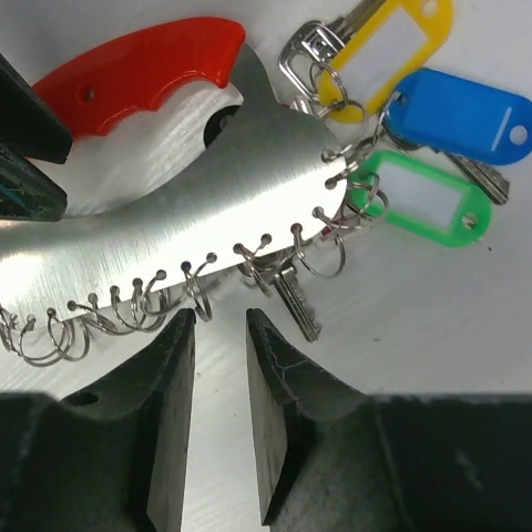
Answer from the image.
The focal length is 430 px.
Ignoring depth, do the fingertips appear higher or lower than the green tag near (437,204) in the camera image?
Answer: Lower.
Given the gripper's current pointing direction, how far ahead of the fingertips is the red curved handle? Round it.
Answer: Roughly 7 cm.
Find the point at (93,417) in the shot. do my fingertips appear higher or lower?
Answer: Higher.
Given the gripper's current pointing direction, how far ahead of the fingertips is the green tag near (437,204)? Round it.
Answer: Roughly 3 cm.
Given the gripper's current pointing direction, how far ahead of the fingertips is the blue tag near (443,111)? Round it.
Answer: Roughly 4 cm.
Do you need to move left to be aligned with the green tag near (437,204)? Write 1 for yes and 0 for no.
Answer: 0
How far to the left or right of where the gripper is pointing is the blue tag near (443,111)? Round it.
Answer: Right 7 cm.
